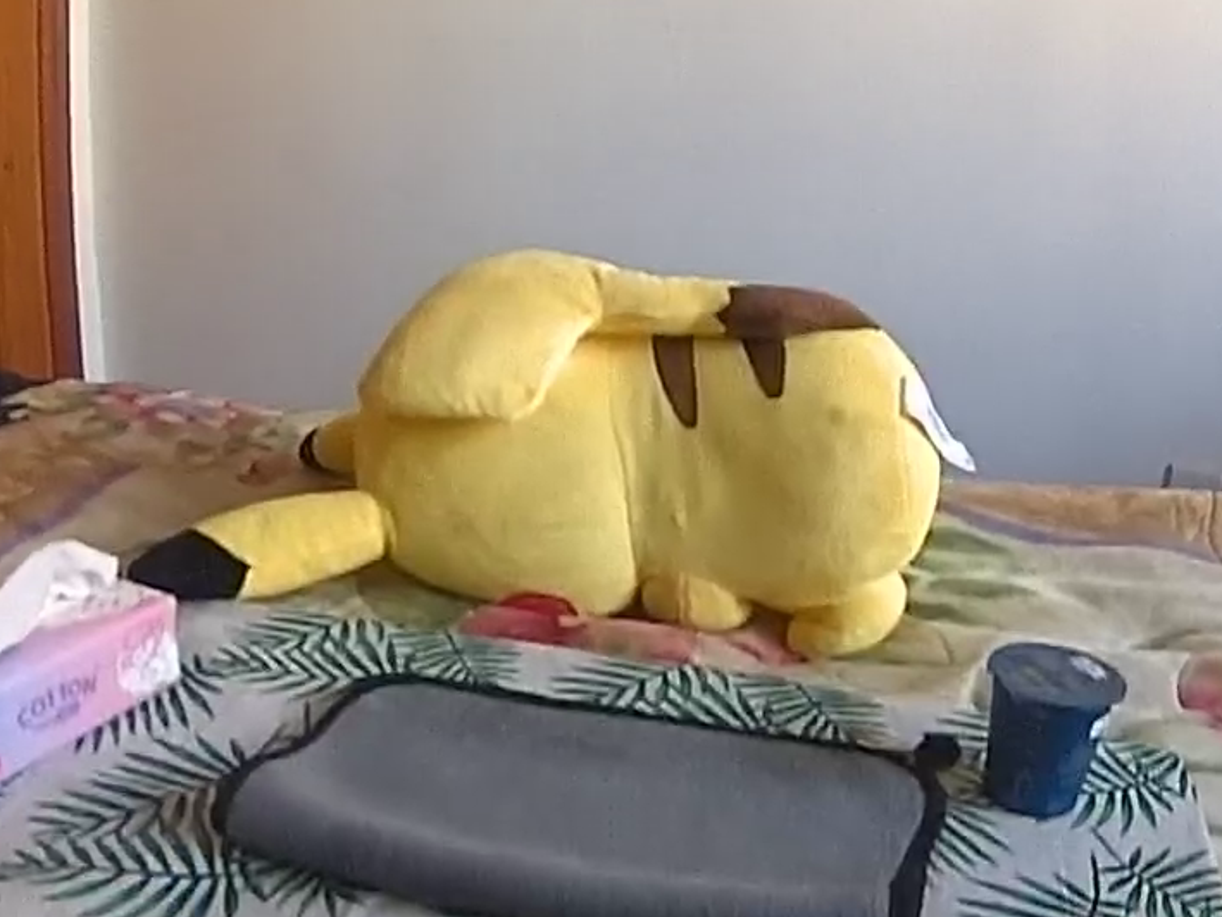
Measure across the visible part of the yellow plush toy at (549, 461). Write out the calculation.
True size ≈ 21.6 cm
Edge pixels: (537, 592), (568, 256)
Size in the image = √((568 - 537)² + (592 - 256)²) = 337 px
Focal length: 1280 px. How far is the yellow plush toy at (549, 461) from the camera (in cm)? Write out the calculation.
Distance from the camera = focal length × true size / size in the image = 1280 × 21.6 / 337 = 82.0 cm
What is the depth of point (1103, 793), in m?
0.601
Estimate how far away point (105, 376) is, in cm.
206.1
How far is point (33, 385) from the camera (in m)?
1.114
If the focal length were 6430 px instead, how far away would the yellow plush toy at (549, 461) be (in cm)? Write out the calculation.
Distance from the camera = focal length × true size / size in the image = 6430 × 21.6 / 337 = 412.1 cm
